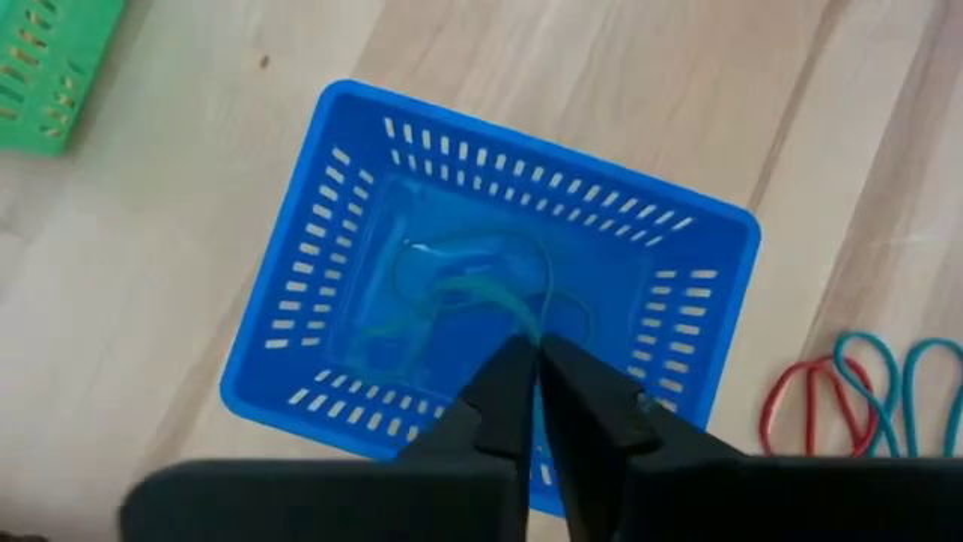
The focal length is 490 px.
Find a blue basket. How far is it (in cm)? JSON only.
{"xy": [456, 228], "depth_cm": 21.1}
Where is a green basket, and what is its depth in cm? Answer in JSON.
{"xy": [54, 36], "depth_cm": 18.3}
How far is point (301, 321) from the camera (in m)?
0.179
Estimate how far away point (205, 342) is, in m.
0.205
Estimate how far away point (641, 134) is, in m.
0.221
